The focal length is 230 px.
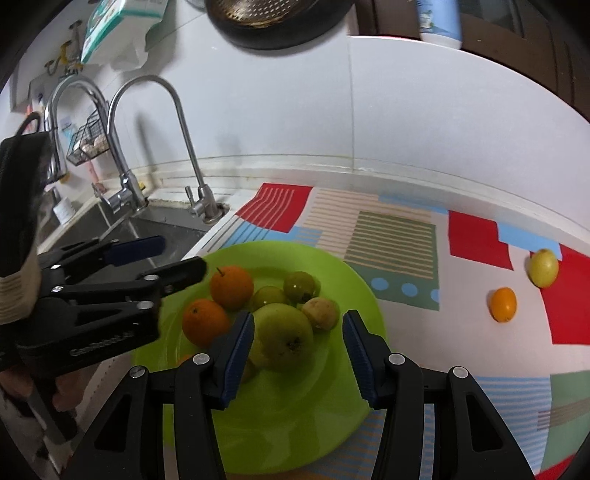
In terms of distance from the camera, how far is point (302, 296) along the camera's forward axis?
0.190m

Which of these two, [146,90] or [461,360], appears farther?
[146,90]

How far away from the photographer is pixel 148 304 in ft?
0.292

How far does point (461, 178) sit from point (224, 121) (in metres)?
0.397

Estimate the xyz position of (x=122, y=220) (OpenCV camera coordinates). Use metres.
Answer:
(-0.445, -0.085, 0.445)

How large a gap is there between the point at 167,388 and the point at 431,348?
188 mm

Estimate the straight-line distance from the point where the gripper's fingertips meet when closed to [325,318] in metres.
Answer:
0.045

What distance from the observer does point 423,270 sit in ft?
0.716

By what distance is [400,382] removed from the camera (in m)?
0.062

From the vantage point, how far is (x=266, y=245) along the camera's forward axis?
0.245 m

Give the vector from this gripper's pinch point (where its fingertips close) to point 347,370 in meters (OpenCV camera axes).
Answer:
(0.034, 0.046, 0.015)

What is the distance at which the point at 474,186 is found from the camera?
248 mm

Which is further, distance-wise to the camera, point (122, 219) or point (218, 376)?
point (122, 219)

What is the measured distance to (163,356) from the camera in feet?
0.523

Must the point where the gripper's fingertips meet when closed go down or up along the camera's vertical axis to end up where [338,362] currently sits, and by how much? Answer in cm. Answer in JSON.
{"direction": "down", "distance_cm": 4.3}

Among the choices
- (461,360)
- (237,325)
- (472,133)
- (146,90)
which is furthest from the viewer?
(146,90)

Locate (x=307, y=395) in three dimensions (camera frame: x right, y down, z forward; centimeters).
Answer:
(0.6, 10.0, 14.0)

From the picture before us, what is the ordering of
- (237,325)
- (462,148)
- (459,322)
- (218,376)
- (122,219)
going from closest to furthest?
1. (218,376)
2. (237,325)
3. (459,322)
4. (462,148)
5. (122,219)

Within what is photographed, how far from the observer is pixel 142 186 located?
51.9 cm

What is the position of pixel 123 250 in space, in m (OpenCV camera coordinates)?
(-0.140, -0.003, 0.143)

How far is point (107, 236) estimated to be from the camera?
40.8 cm

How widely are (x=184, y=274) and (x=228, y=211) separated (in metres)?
0.258

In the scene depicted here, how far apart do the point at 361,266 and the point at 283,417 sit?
164mm

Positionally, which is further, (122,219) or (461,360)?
(122,219)

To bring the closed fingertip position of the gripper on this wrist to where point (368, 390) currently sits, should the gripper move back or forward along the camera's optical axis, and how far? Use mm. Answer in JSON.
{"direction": "back", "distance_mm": 60}

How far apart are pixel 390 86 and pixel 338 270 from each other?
24.2cm

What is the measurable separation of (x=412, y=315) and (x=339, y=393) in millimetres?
99
